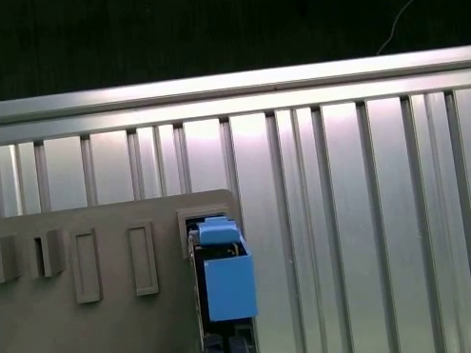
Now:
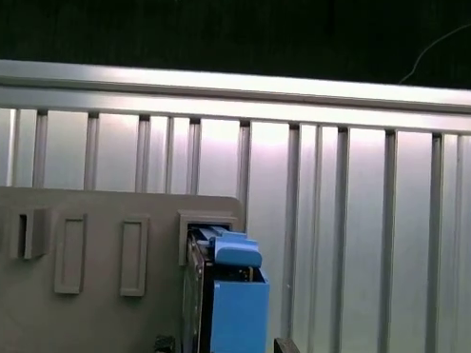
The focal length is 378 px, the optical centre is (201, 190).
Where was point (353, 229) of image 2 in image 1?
[341, 199]
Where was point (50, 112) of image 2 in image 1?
[46, 141]
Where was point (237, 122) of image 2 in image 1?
[216, 119]
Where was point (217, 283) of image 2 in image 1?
[206, 262]
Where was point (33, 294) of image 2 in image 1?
[59, 308]
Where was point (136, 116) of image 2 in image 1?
[123, 131]
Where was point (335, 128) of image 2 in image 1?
[308, 109]
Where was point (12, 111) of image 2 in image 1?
[11, 147]
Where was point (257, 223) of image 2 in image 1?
[251, 209]
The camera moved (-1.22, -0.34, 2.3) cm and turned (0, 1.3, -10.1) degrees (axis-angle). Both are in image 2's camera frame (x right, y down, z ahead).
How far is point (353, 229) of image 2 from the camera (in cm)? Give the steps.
In image 1: (341, 199)
Lens distortion: small
Corrected for the turn = (341, 199) rotated by (0, -1.3, 10.1) degrees = (328, 222)
Shift in x = 328 − 353 = -25 px
Pixels from centre = 328 − 201 = 127 px
Depth = (focal length × move right − pixels from centre × move ahead) / shift = (378 × (-1.22) − 127 × 2.3) / (-25) = (-461.16 − 292.1) / (-25) = -753.26 / (-25) = 30.1 cm
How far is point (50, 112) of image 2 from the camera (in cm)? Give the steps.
In image 1: (46, 141)
Lens distortion: small
Corrected for the turn = (46, 141) rotated by (0, -1.3, 10.1) degrees = (47, 113)
Shift in x = 47 − 50 = -3 px, too small to triangulate
Depth by eye ≈ 28.7 cm
